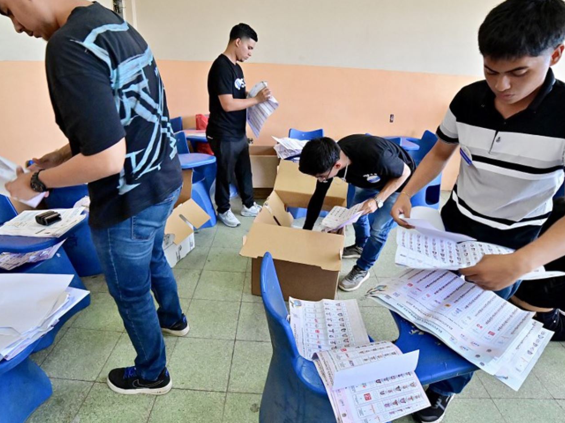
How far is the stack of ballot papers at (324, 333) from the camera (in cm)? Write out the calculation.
Opposite edges: (290, 328), (366, 328)
Physical size ~ 24.6 cm
Size in the image = 366 - 290 = 76 px
Focal length ~ 310 px
Distance from the camera = focal length * physical size / size in the image = 310 * 24.6 / 76 = 100.3 cm
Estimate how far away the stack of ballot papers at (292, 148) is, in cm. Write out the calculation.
Opposite edges: (273, 139), (308, 140)
Physical size ~ 30.3 cm
Size in the image = sqrt((308 - 273)**2 + (140 - 139)**2) = 35 px
Distance from the camera = focal length * physical size / size in the image = 310 * 30.3 / 35 = 268.4 cm
